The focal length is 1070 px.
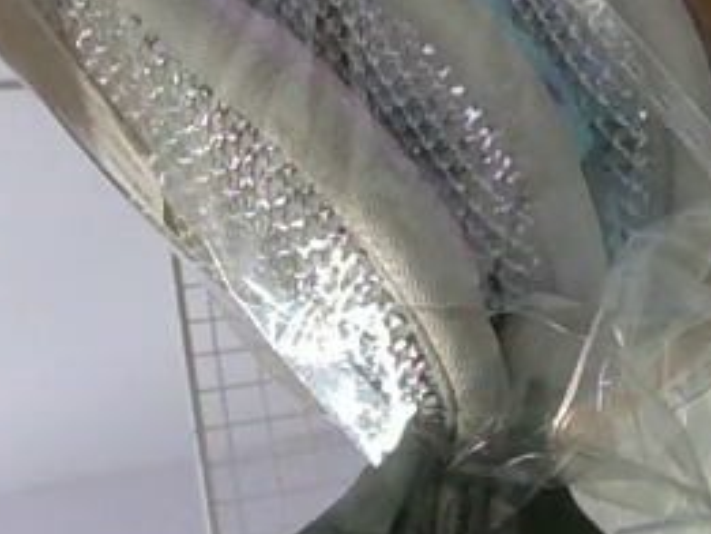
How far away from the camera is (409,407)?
0.125 m

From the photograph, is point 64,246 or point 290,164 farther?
point 64,246

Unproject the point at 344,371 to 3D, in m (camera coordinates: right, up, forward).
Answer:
(-0.001, -0.012, 0.127)

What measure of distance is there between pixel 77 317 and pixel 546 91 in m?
0.569

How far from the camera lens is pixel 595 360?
11.8 cm

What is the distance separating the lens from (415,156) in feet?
0.382

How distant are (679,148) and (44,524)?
3.239 ft

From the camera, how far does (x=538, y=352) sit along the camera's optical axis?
0.119 m

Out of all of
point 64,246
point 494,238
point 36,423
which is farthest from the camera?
point 36,423

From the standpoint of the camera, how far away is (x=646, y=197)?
114 mm

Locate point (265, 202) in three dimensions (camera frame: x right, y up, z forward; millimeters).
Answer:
(-10, 7, 122)

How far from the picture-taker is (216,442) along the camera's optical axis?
0.375m

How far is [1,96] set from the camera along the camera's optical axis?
16.79 inches

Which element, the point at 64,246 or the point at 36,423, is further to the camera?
the point at 36,423

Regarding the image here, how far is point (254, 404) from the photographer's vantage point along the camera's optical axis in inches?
14.55

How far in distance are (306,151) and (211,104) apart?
1.2 cm

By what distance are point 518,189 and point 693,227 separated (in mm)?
20

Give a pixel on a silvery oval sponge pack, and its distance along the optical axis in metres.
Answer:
(328, 140), 0.116 metres
